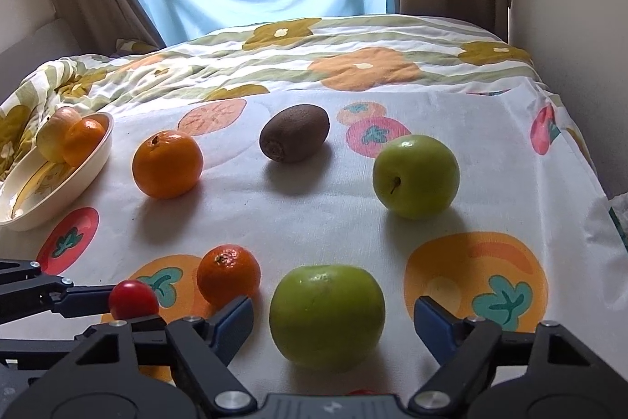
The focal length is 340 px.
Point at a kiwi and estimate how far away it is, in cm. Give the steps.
Position in the image: (298, 131)
Edge pixels: (262, 152), (328, 115)
Size in the image = sqrt((328 - 262)^2 + (152 - 115)^2) = 76 px
Actual size ≈ 6.1 cm
Distance from the camera = focal length * actual size / size in the image = 340 * 6.1 / 76 = 27.3 cm
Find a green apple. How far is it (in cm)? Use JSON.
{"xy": [416, 170], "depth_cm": 19.2}
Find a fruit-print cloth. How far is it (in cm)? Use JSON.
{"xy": [528, 244], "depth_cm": 19.3}
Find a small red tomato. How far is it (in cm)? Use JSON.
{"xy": [133, 299], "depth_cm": 16.7}
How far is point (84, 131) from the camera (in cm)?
28.8
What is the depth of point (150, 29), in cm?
139.2
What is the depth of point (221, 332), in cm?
10.6
